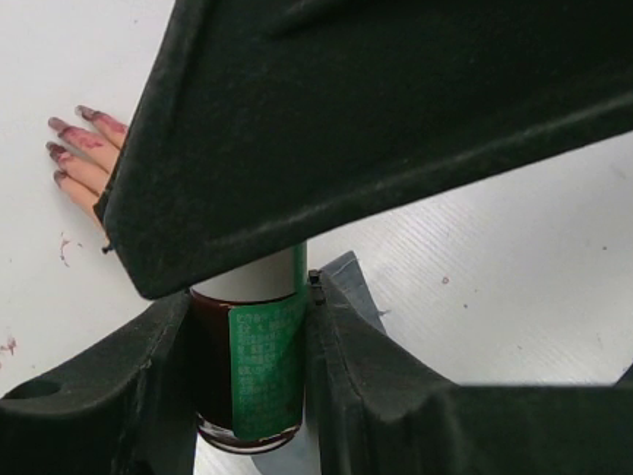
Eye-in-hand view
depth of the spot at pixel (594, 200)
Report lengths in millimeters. 418
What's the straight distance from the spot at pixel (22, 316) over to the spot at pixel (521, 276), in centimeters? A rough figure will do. 34
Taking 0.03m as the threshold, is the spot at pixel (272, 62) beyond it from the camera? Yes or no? Yes.
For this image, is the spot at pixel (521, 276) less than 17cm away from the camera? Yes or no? No.
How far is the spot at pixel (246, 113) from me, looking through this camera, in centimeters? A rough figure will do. 7
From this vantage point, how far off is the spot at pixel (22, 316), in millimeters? 382
